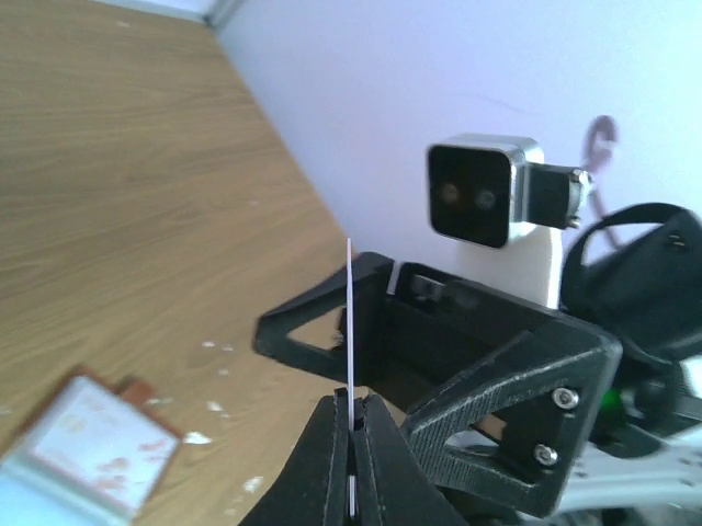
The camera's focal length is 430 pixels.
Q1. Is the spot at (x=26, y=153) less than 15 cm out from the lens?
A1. no

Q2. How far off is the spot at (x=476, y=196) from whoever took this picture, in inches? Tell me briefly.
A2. In this image, the depth of the spot at (x=476, y=196) is roughly 6.9 in.

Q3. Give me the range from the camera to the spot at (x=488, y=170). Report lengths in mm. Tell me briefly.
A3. From the lens, the spot at (x=488, y=170) is about 169 mm away.

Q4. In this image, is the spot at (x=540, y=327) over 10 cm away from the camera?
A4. yes

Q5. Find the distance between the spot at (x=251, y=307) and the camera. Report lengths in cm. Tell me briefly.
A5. In this image, the depth of the spot at (x=251, y=307) is roughly 49.7 cm.

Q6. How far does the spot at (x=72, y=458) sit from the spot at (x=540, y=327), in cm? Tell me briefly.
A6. The estimated distance from the spot at (x=72, y=458) to the spot at (x=540, y=327) is 31.7 cm.

